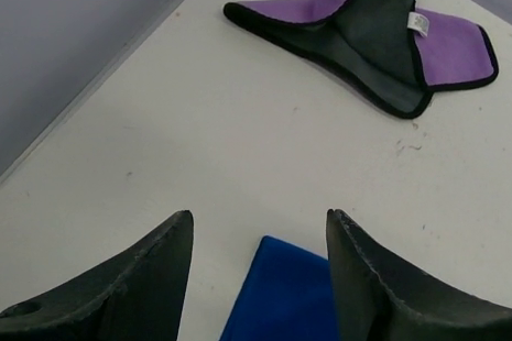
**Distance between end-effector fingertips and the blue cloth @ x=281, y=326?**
Straight-line range from the fingertips to the blue cloth: 10 in.

